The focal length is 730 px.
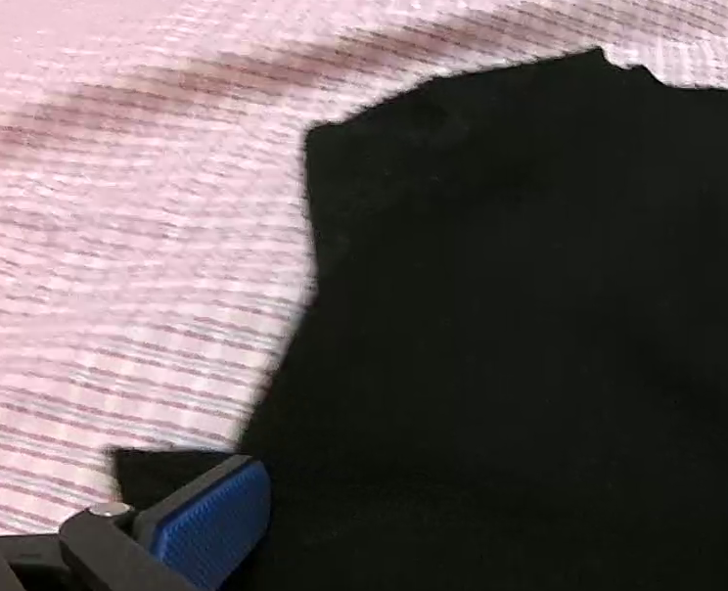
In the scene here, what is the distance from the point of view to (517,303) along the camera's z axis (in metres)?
0.217

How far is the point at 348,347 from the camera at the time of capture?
0.208 meters

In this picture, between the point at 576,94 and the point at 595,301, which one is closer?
the point at 595,301

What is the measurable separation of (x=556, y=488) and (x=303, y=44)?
0.779 ft

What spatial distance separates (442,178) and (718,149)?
0.114m

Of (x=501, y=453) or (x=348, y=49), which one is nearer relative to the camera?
(x=501, y=453)

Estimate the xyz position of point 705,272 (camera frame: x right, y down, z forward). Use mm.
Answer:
(110, -8, 219)

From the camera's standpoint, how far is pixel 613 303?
0.702 feet

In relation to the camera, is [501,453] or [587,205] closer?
[501,453]

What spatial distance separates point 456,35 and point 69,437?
0.244 meters

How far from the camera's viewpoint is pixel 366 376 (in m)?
0.200

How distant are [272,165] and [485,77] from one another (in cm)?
10.1

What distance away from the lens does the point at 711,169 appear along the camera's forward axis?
0.256 meters

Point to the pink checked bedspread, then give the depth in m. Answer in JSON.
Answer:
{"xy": [115, 122], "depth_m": 0.318}

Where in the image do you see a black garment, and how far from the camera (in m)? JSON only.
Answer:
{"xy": [704, 307], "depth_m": 0.209}

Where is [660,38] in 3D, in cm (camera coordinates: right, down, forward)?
(14.8, -13.4, 33.7)

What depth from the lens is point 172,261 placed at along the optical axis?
0.256 m

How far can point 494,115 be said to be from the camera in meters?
0.289

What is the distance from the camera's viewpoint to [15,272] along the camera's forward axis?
0.872ft
